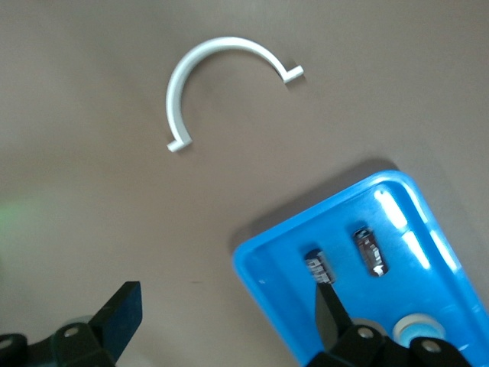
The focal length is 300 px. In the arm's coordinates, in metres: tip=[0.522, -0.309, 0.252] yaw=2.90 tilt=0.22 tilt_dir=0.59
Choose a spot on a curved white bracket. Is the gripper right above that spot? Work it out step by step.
Curved white bracket: pixel (221, 43)
Spot straight below the gripper: (267, 183)
Gap right in the image ≈ -0.053 m
Gap up in the image ≈ 0.180 m
Image right, in the arm's axes = (cos(yaw), sin(yaw)) = (cos(2.90), sin(2.90)) = (-0.971, 0.239)
Image up, in the arm's axes = (-sin(yaw), cos(yaw)) = (-0.239, -0.971)
Move = gap right × image right + gap up × image up = -0.053 × (-0.971, 0.239) + 0.180 × (-0.239, -0.971) = (0.008, -0.187) m
Goal = tip + move = (0.522, -0.309) + (0.008, -0.187) = (0.530, -0.496) m
Length of the move = √(0.008² + (-0.187)²) = 0.187 m
Lined up (within 0.02 m)? 0.187 ≥ 0.02, so no
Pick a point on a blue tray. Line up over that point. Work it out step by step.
Blue tray: pixel (426, 282)
Spot straight below the gripper: (267, 183)
Gap right in the image ≈ 0.225 m
Gap up in the image ≈ -0.140 m
Image right, in the arm's axes = (cos(yaw), sin(yaw)) = (cos(2.90), sin(2.90)) = (-0.971, 0.239)
Image up, in the arm's axes = (-sin(yaw), cos(yaw)) = (-0.239, -0.971)
Move = gap right × image right + gap up × image up = 0.225 × (-0.971, 0.239) + (-0.140) × (-0.239, -0.971) = (-0.185, 0.190) m
Goal = tip + move = (0.522, -0.309) + (-0.185, 0.190) = (0.337, -0.119) m
Length of the move = √((-0.185)² + 0.190²) = 0.265 m
Already lined up (within 0.02 m)? 0.265 ≥ 0.02, so no
